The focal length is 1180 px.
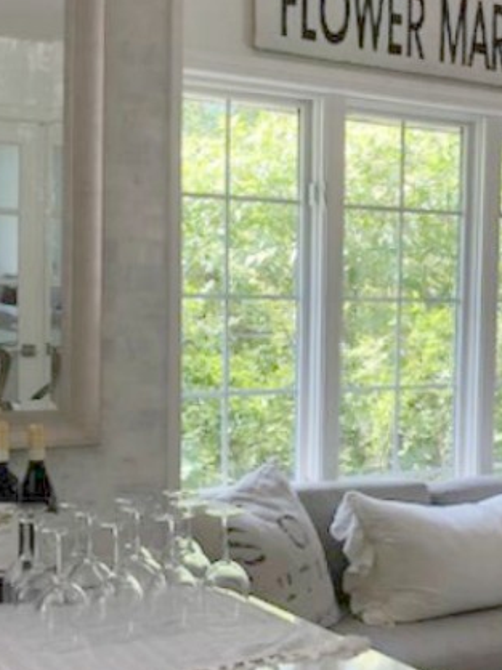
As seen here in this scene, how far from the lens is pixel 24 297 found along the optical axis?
2.38 m

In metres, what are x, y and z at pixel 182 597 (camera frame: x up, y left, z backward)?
(-0.45, 0.12, -2.03)

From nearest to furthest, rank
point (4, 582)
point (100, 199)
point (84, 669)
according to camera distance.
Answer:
1. point (84, 669)
2. point (4, 582)
3. point (100, 199)

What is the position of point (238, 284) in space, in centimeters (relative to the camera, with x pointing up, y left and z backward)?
(15, 4, -358)

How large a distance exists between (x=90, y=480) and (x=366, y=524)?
1011 mm

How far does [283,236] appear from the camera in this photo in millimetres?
3657

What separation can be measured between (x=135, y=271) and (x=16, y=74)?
17.7 inches

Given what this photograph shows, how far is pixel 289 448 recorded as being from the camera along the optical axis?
3.68m

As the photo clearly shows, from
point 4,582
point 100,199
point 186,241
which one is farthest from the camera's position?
point 186,241

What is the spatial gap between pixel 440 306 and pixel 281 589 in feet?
4.49

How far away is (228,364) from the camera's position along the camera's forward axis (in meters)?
3.57

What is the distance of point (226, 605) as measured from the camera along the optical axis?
2017 millimetres

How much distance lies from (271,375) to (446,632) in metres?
1.00

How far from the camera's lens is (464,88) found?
3.80 meters

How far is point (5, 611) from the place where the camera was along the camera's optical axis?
2.00m

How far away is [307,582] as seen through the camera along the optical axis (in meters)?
3.02

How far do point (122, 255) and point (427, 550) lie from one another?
127 centimetres

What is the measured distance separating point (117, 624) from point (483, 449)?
2340 mm

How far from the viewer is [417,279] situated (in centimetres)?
390

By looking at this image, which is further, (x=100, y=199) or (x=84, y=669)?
(x=100, y=199)

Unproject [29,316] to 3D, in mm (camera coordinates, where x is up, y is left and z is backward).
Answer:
(35, 436, -2380)

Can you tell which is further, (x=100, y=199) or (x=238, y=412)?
(x=238, y=412)

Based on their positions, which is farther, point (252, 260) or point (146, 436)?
point (252, 260)
